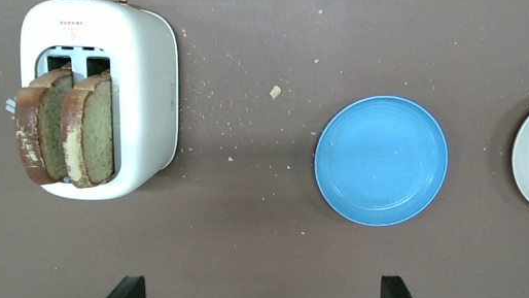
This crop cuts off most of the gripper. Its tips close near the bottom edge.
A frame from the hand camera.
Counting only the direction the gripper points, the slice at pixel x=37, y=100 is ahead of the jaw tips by 21.0 centimetres.
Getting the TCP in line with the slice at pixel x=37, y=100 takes 22.4 centimetres to the left and 7.5 centimetres up.
